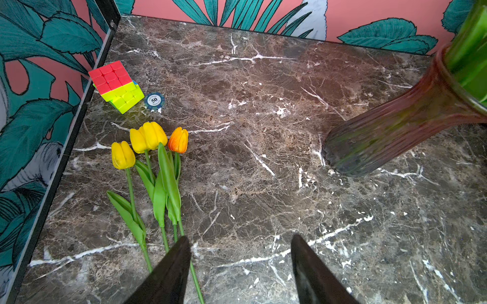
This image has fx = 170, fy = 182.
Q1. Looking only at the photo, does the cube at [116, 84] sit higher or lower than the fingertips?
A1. The cube at [116, 84] is higher in the photo.

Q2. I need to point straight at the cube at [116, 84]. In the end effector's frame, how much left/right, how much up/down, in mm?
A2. Go 214 millimetres left and 45 millimetres up.

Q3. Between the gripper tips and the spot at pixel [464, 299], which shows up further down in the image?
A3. In the image, the spot at pixel [464, 299] appears further down.

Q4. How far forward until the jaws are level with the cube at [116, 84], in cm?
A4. Looks like 24.9 centimetres.

